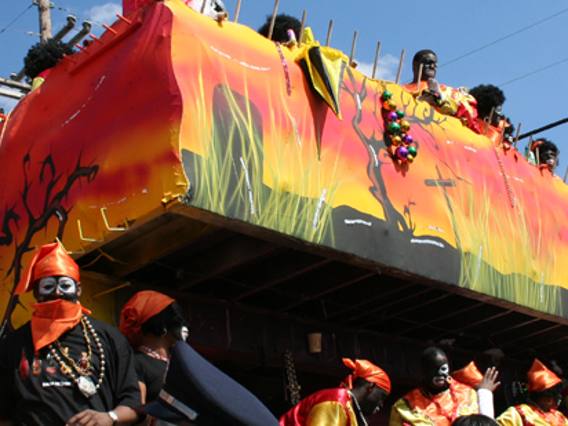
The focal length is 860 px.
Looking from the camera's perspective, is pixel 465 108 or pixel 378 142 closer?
pixel 378 142

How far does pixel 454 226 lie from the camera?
7.41 m

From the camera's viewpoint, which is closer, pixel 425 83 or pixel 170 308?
pixel 170 308

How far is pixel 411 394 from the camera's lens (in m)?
6.66

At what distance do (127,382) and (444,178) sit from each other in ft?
12.9

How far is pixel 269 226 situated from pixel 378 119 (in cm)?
187

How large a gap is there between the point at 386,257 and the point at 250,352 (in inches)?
65.9

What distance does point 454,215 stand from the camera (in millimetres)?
7478

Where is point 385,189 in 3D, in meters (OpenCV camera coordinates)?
(0.80, -0.18, 6.77)

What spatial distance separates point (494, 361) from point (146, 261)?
537cm

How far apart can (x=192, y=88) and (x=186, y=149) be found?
46 cm

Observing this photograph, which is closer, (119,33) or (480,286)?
(119,33)

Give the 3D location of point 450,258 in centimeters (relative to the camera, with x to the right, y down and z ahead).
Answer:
(140, 38, 723)

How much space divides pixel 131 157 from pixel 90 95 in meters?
0.90

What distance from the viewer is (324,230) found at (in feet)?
19.9

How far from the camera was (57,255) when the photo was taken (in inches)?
197

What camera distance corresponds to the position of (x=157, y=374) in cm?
496

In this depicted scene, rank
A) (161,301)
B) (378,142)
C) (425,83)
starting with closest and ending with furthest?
(161,301), (378,142), (425,83)

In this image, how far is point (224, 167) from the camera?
218 inches

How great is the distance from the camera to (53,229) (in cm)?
620

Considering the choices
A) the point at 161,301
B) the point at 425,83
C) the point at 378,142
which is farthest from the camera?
the point at 425,83

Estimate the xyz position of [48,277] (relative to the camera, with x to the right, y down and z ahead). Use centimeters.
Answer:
(-133, 37, 490)

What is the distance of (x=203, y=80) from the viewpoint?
224 inches
